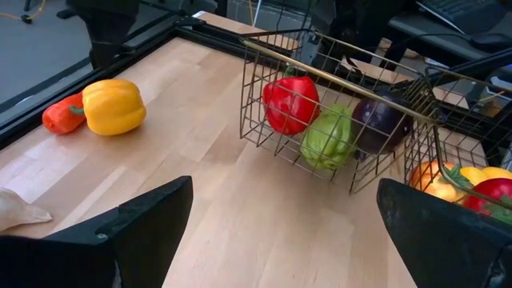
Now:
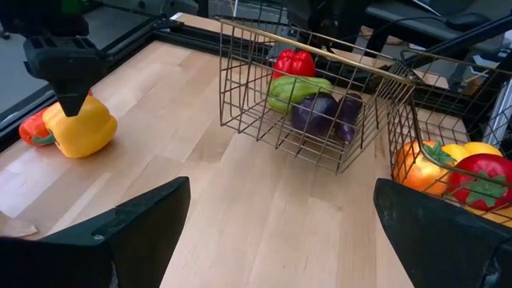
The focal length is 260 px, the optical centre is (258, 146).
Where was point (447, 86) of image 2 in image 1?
[467, 106]
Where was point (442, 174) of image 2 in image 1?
[458, 197]
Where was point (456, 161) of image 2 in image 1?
[473, 185]
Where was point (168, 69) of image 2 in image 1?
[188, 66]
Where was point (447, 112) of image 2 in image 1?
[468, 133]
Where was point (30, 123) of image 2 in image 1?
[53, 111]
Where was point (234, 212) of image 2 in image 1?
[247, 217]
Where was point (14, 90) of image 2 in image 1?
[31, 73]
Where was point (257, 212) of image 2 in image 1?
[269, 219]
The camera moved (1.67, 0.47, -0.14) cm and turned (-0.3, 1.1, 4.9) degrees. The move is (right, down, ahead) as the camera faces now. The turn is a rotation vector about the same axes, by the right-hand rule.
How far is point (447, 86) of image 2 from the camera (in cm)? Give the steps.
Match in image 1: (467, 106)
Lens distortion: small
With the camera's turn undone = (467, 106) rotated by (0.3, -1.1, -4.9) degrees = (455, 88)
Disparity in x = 455 − 447 = 8 px, too small to triangulate
Depth by eye ≈ 59.3 cm
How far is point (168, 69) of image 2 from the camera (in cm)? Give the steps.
Match in image 1: (188, 66)
Lens distortion: small
With the camera's turn undone = (188, 66) rotated by (0.3, -1.1, -4.9) degrees = (176, 71)
Disparity in x = 176 − 168 = 8 px, too small to triangulate
Depth by eye ≈ 53.3 cm
